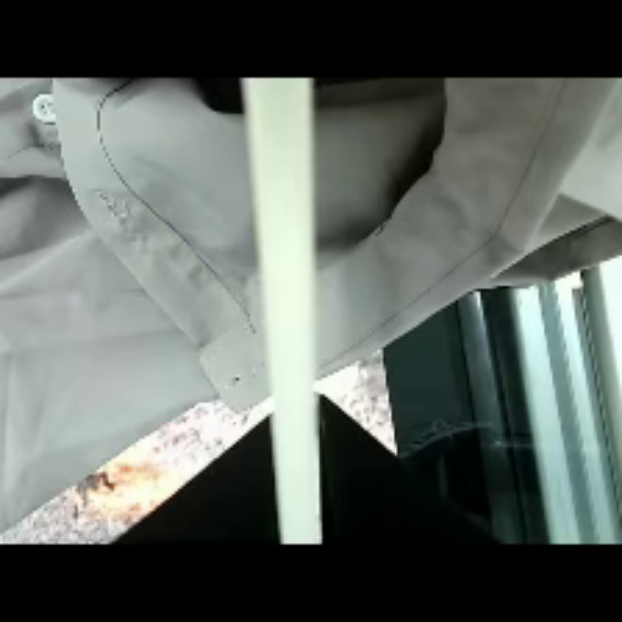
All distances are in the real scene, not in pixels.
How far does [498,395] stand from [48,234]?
22.4 centimetres

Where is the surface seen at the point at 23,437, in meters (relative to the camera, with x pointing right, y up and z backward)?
(-0.107, -0.047, -0.265)

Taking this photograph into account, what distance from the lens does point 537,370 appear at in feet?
1.101

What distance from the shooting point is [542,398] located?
0.335 m

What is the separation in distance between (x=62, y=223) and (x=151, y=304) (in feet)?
0.164

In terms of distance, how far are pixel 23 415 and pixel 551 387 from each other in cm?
24.8

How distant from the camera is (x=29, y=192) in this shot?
279 mm

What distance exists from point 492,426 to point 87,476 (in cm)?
19.3

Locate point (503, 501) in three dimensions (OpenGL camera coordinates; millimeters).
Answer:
(105, -89, -329)

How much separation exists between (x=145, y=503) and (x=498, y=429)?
0.173 m

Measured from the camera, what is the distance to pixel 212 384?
28.4 centimetres

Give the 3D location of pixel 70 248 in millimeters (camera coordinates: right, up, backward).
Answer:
(-92, 30, -277)

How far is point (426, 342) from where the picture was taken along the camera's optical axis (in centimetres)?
32.9

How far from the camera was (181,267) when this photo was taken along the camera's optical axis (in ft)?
0.849

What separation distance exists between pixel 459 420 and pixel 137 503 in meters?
0.158

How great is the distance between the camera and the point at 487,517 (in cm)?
32.8

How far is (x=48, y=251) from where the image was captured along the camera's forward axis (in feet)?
0.904

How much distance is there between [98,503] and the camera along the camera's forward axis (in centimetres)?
28.8
